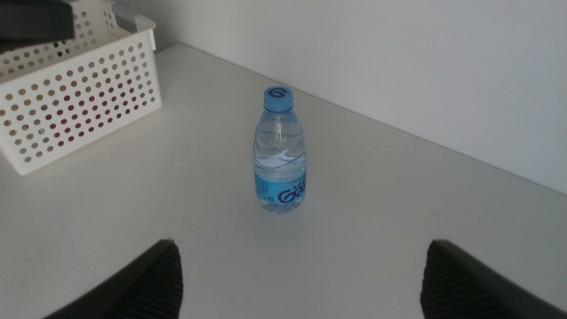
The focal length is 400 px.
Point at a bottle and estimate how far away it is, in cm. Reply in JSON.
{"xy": [280, 153], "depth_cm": 44.0}
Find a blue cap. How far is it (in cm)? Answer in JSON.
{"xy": [278, 94], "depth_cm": 42.8}
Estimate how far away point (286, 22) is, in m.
0.658
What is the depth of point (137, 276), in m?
0.091
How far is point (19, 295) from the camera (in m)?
0.432
